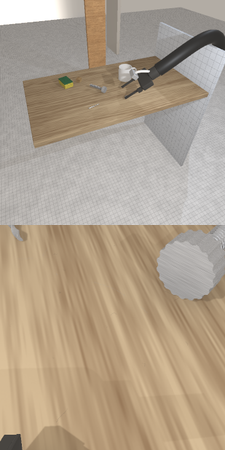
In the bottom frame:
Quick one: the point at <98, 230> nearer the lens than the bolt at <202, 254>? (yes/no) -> No.
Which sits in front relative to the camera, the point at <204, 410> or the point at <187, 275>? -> point at <204, 410>
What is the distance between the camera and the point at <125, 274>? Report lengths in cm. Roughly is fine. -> 20
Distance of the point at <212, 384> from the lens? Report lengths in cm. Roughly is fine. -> 15
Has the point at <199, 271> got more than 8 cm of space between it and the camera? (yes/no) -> Yes.
